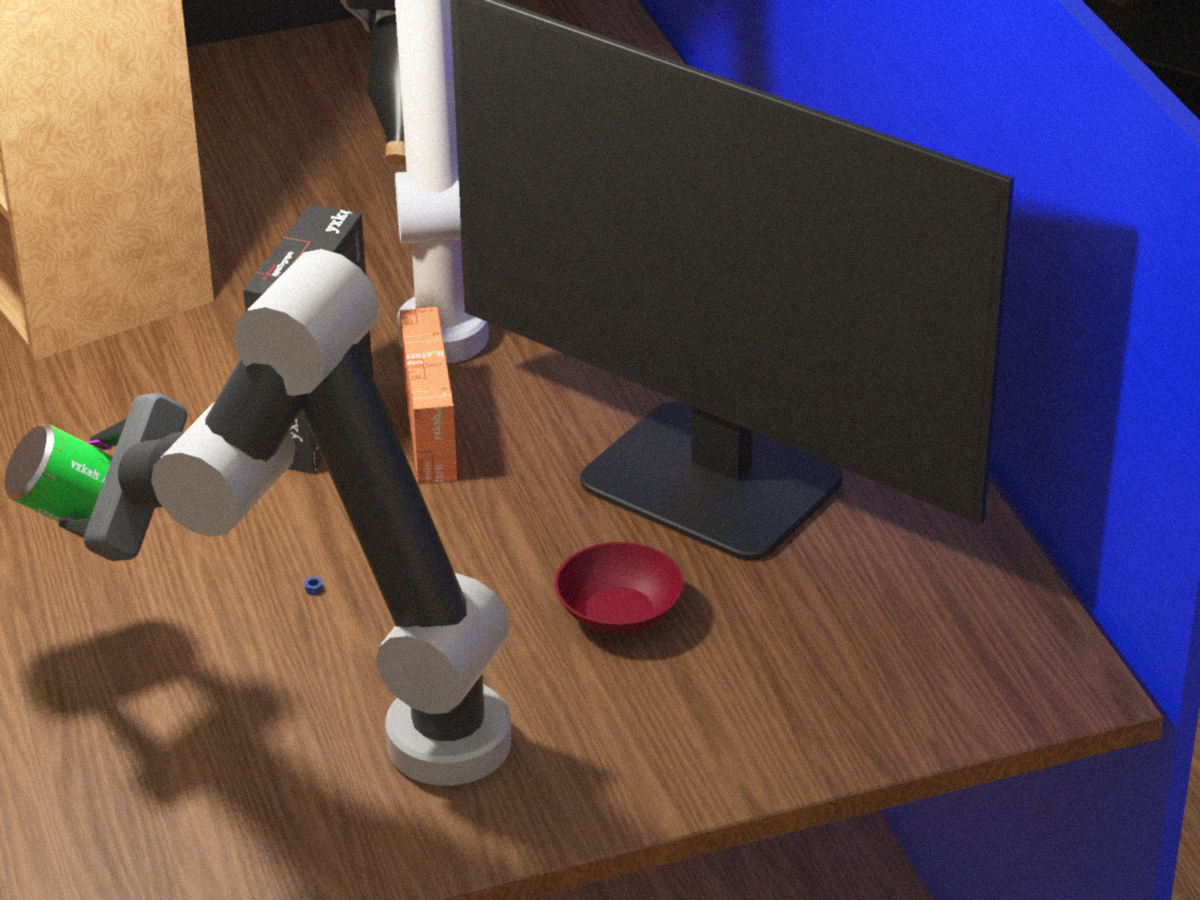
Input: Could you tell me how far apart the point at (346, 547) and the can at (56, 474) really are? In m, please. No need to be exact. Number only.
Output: 0.3
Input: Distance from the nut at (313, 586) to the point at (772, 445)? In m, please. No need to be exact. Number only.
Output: 0.5
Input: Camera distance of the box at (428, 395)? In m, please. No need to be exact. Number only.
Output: 2.9
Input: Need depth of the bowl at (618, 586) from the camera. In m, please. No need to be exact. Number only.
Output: 2.8
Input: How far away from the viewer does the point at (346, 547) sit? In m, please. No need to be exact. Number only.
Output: 2.9
